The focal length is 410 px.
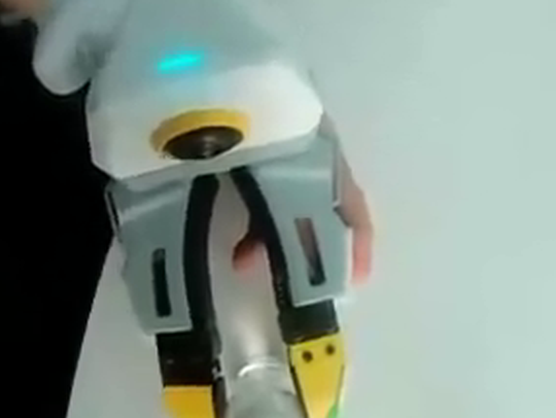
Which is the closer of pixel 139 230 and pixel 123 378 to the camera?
pixel 139 230

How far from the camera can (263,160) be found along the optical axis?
154mm

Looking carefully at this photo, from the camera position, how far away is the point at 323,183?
0.157m

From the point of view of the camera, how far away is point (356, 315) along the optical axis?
0.218 metres

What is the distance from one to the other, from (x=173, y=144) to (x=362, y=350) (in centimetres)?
16.2

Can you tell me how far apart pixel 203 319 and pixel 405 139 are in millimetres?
158

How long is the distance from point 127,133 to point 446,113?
0.202 meters

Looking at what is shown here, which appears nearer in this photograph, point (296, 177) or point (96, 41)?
point (96, 41)

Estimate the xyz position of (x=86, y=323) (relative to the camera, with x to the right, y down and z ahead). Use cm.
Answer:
(-11.7, 6.7, 22.6)

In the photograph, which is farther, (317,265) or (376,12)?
(376,12)

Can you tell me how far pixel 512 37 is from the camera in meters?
0.252

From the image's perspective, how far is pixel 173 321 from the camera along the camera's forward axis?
149mm

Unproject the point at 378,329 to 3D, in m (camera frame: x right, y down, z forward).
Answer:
(0.056, 0.066, 0.217)

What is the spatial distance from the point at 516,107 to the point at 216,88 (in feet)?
0.764

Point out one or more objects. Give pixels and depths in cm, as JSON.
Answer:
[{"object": "bottle", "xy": [257, 403], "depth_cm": 14.4}]

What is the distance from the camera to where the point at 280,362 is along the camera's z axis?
213 millimetres

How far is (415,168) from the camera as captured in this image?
9.14 inches

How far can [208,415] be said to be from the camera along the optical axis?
0.470ft
